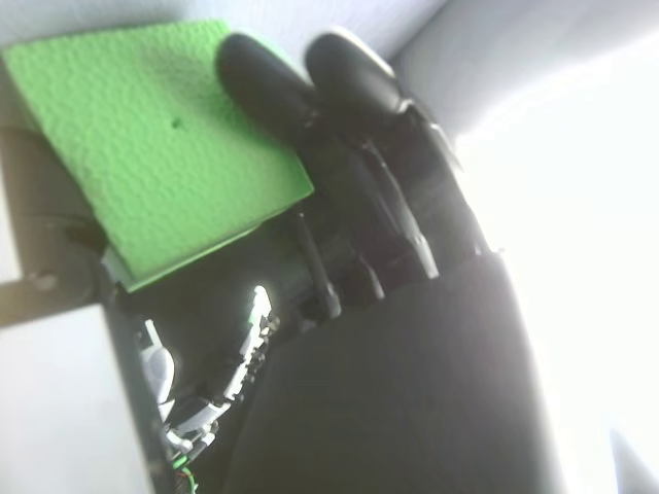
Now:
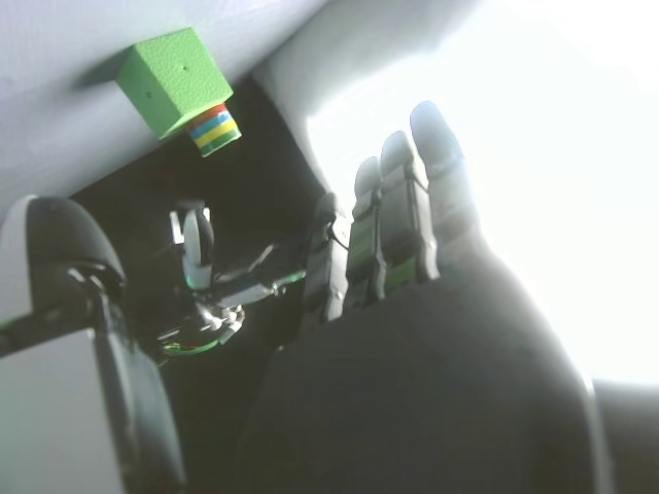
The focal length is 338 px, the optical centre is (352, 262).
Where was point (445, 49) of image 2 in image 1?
out of view
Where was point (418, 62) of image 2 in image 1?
out of view
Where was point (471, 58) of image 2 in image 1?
out of view
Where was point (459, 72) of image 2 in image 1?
out of view
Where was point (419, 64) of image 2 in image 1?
out of view
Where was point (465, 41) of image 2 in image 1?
out of view
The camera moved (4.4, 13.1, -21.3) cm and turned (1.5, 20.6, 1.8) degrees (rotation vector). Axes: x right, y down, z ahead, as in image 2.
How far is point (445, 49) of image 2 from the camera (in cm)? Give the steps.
Same point in image 1: out of view, so can't triangulate
Estimated depth ≈ 43.9 cm
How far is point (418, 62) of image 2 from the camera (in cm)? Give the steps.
Same point in image 1: out of view, so can't triangulate
Estimated depth ≈ 45.7 cm
